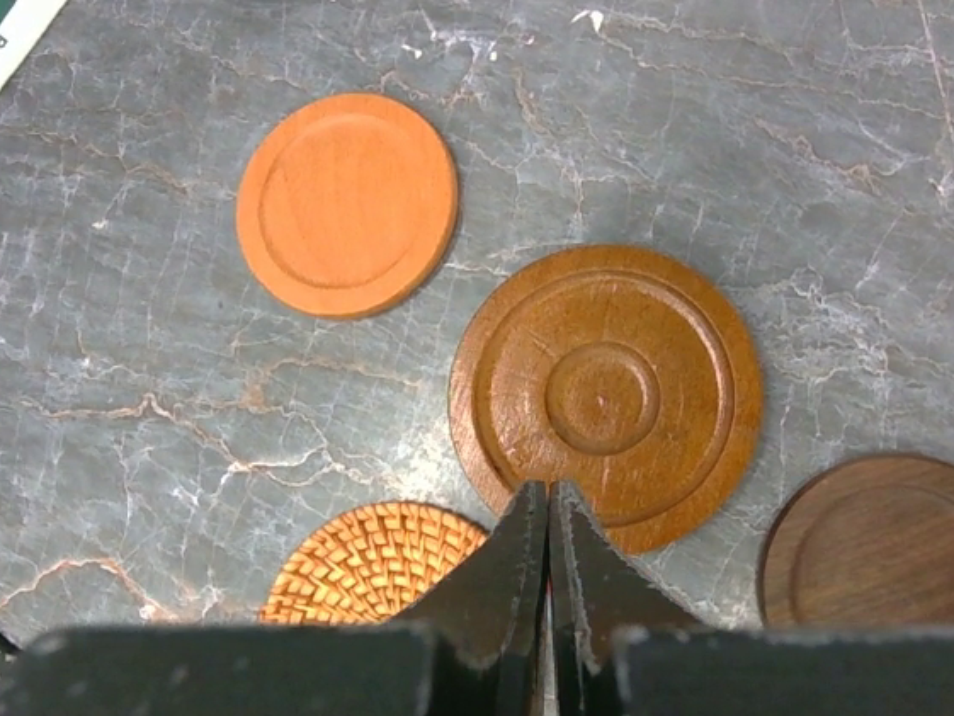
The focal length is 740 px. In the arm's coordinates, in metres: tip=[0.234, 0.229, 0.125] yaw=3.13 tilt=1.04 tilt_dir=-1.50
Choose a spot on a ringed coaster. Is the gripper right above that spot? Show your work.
Ringed coaster: pixel (604, 395)
Spot straight below the gripper: (601, 505)
Offset right in the image ≈ 0.003 m
Offset up in the image ≈ 0.038 m
Image right, in the arm's axes = (cos(yaw), sin(yaw)) = (cos(3.13), sin(3.13)) = (-1.000, 0.012)
Image up, in the arm's axes = (-sin(yaw), cos(yaw)) = (-0.012, -1.000)
Move = offset right * image right + offset up * image up = 0.003 * (-1.000, 0.012) + 0.038 * (-0.012, -1.000) = (-0.003, -0.038) m
Goal = tip + move = (0.234, 0.229) + (-0.003, -0.038) = (0.231, 0.191) m
Distance to move = sqrt((-0.003)^2 + (-0.038)^2) = 0.038 m
Lined up (within 0.02 m)? 0.038 >= 0.02, so no
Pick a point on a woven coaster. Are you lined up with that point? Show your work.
Woven coaster: pixel (374, 562)
Spot straight below the gripper: (601, 505)
Offset right in the image ≈ -0.083 m
Offset up in the image ≈ -0.020 m
Image right, in the arm's axes = (cos(yaw), sin(yaw)) = (cos(3.13), sin(3.13)) = (-1.000, 0.012)
Image up, in the arm's axes = (-sin(yaw), cos(yaw)) = (-0.012, -1.000)
Move = offset right * image right + offset up * image up = -0.083 * (-1.000, 0.012) + (-0.020) * (-0.012, -1.000) = (0.083, 0.019) m
Goal = tip + move = (0.234, 0.229) + (0.083, 0.019) = (0.317, 0.248) m
Distance to move = sqrt(0.083^2 + 0.019^2) = 0.085 m
Lined up (within 0.02 m)? 0.085 >= 0.02, so no
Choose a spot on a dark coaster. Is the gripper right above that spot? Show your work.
Dark coaster: pixel (903, 548)
Spot straight below the gripper: (601, 505)
Offset right in the image ≈ 0.100 m
Offset up in the image ≈ -0.016 m
Image right, in the arm's axes = (cos(yaw), sin(yaw)) = (cos(3.13), sin(3.13)) = (-1.000, 0.012)
Image up, in the arm's axes = (-sin(yaw), cos(yaw)) = (-0.012, -1.000)
Move = offset right * image right + offset up * image up = 0.100 * (-1.000, 0.012) + (-0.016) * (-0.012, -1.000) = (-0.100, 0.017) m
Goal = tip + move = (0.234, 0.229) + (-0.100, 0.017) = (0.134, 0.246) m
Distance to move = sqrt((-0.100)^2 + 0.017^2) = 0.101 m
Lined up (within 0.02 m)? 0.101 >= 0.02, so no
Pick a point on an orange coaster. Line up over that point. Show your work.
Orange coaster: pixel (347, 204)
Spot straight below the gripper: (601, 505)
Offset right in the image ≈ -0.095 m
Offset up in the image ≈ 0.116 m
Image right, in the arm's axes = (cos(yaw), sin(yaw)) = (cos(3.13), sin(3.13)) = (-1.000, 0.012)
Image up, in the arm's axes = (-sin(yaw), cos(yaw)) = (-0.012, -1.000)
Move = offset right * image right + offset up * image up = -0.095 * (-1.000, 0.012) + 0.116 * (-0.012, -1.000) = (0.094, -0.117) m
Goal = tip + move = (0.234, 0.229) + (0.094, -0.117) = (0.328, 0.112) m
Distance to move = sqrt(0.094^2 + (-0.117)^2) = 0.150 m
Lined up to begin with (within 0.02 m)? 0.150 >= 0.02, so no
